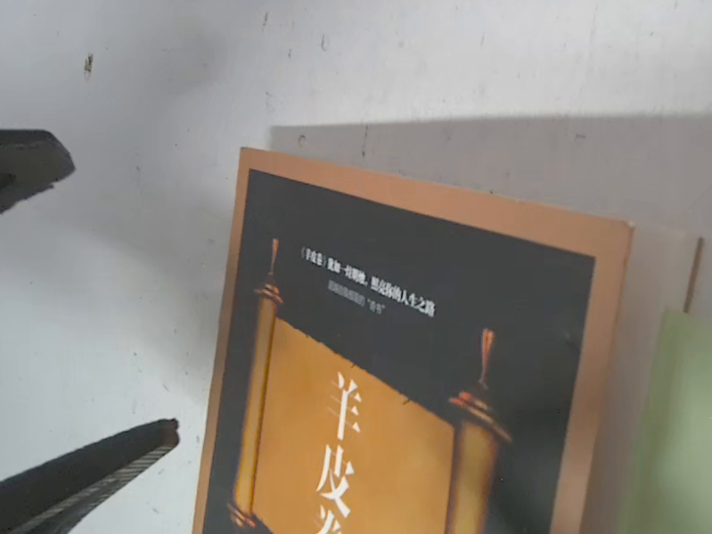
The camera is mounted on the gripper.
The depth gap between the point at column 591, row 246 and the farther point at column 9, row 144 is 7 centimetres.
The z-distance from the camera to the point at column 636, row 45 is 12 centimetres.
As the crow flies, the point at column 591, row 246 to the point at column 636, row 45 is 5 centimetres.
The range from the camera to the point at column 319, row 449 is 16 centimetres.
Of the point at column 459, row 505 and the point at column 347, row 342, the one with the larger depth is the point at column 347, row 342.
In the real scene, the point at column 459, row 505 and the point at column 347, row 342 are separated by 5 centimetres, point to point.
The z-distance from the camera to the point at column 300, row 108 is 20 centimetres.
